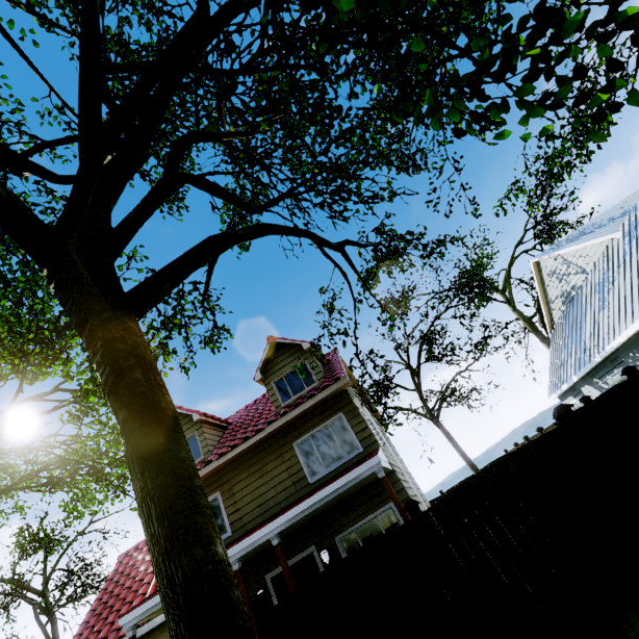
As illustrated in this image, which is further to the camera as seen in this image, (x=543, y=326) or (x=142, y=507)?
(x=543, y=326)

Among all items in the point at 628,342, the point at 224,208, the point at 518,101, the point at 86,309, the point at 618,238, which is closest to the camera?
the point at 518,101

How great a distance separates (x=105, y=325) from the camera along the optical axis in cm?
312

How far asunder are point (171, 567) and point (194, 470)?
2.42 ft

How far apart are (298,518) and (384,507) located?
8.98ft

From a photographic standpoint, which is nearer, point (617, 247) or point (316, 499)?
point (316, 499)

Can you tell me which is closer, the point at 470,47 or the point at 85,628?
the point at 470,47

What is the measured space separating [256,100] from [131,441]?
3708 mm

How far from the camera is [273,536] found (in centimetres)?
857

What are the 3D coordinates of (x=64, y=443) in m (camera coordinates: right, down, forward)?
(-8.54, 4.15, 11.12)

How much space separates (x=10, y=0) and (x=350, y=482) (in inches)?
592

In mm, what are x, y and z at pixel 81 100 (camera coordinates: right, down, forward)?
(-3752, -3453, 5197)

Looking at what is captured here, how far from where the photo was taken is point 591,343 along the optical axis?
1498 cm

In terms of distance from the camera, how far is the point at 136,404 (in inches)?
121

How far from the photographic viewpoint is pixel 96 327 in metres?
3.06

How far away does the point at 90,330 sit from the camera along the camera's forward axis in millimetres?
3064

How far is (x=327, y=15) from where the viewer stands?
259 centimetres

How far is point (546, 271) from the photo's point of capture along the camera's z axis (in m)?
19.4

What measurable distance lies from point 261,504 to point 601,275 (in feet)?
56.5

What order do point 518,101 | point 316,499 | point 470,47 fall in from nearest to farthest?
1. point 518,101
2. point 470,47
3. point 316,499

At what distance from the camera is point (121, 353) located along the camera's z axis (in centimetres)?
311

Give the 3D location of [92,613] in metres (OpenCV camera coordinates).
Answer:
(-8.70, 11.23, 12.80)

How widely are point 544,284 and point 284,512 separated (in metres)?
20.0
